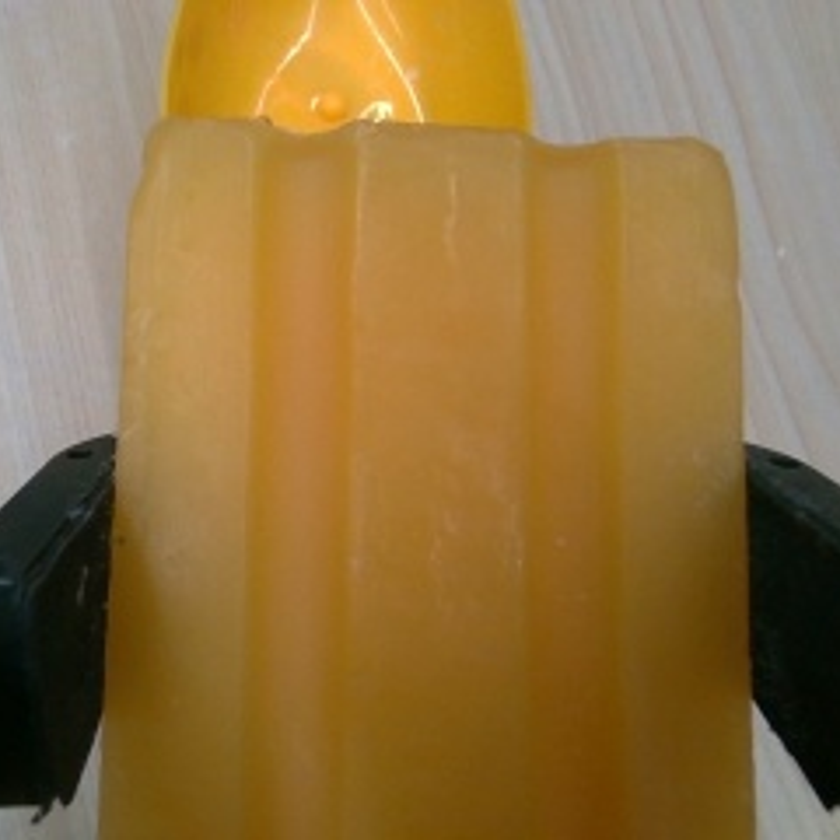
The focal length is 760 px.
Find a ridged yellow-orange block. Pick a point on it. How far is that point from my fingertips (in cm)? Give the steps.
Where the fingertips would meet: pixel (402, 463), depth ≈ 11.2 cm
Ridged yellow-orange block: pixel (435, 474), depth ≈ 7.9 cm
Forward = object depth − fingertip depth = 7.9 − 11.2 = -3.3 cm
Right of the fingertips ≈ 0.1 cm
Down from the fingertips ≈ -0.1 cm
Total distance = √(forward² + right² + down²) = √((-3.3)² + 0.1² + (-0.1)²) = 3.3 cm
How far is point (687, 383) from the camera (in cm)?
8.1
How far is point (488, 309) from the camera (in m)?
0.080
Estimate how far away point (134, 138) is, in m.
0.207
